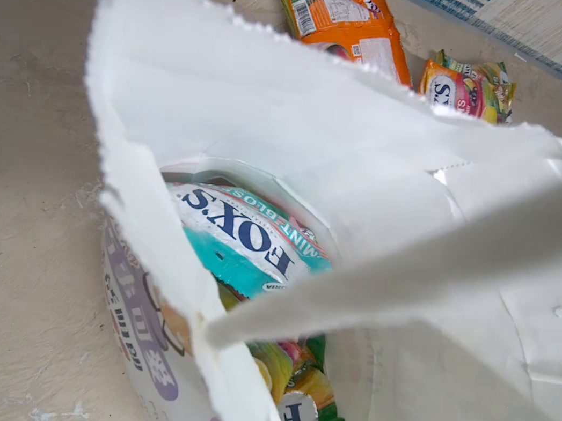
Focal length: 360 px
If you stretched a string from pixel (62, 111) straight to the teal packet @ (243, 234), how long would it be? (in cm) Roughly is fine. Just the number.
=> 23
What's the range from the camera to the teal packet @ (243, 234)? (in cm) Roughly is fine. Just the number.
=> 19
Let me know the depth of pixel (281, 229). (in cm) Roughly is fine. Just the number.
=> 21
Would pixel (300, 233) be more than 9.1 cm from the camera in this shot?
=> Yes
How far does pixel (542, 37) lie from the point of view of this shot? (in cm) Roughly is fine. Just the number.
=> 69
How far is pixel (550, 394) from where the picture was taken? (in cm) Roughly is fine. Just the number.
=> 19
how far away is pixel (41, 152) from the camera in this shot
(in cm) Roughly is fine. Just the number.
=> 30
